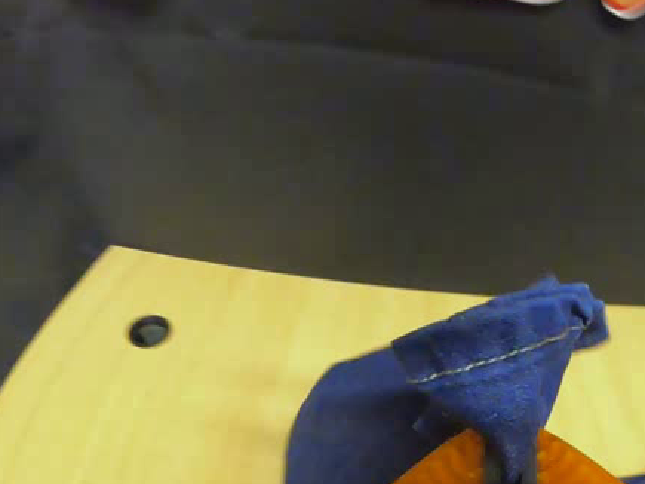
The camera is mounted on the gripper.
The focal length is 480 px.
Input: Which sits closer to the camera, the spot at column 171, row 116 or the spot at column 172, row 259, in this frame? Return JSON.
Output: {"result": "spot at column 171, row 116"}
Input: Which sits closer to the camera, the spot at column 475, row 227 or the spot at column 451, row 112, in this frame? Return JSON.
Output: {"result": "spot at column 451, row 112"}
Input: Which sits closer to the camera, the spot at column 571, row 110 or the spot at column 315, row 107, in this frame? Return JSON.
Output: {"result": "spot at column 571, row 110"}
